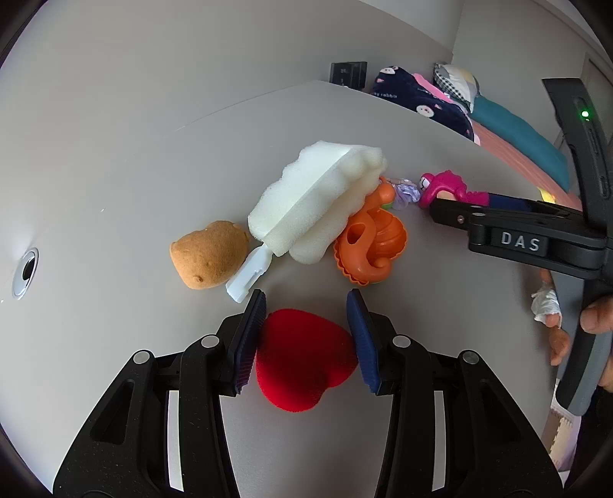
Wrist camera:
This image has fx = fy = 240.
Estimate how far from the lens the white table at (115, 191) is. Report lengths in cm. 17.7
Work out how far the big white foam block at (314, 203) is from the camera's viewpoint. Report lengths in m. 0.109
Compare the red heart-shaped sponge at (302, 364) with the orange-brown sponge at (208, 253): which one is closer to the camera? red heart-shaped sponge
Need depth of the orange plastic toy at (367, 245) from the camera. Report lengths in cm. 12.8
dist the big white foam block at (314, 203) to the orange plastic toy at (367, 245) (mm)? 41
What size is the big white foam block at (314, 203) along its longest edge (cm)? 8.0
